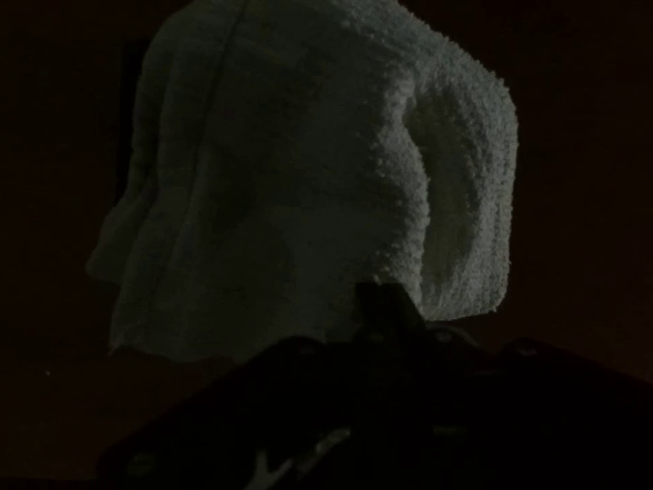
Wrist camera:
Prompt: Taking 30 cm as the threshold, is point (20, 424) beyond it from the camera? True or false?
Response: true

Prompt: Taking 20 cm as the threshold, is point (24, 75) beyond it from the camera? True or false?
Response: true

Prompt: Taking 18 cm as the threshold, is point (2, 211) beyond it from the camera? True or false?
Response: true

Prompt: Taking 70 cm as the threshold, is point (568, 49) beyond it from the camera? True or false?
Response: false

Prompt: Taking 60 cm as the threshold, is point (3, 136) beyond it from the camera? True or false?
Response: false

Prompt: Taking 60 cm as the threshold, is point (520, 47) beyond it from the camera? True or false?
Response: false

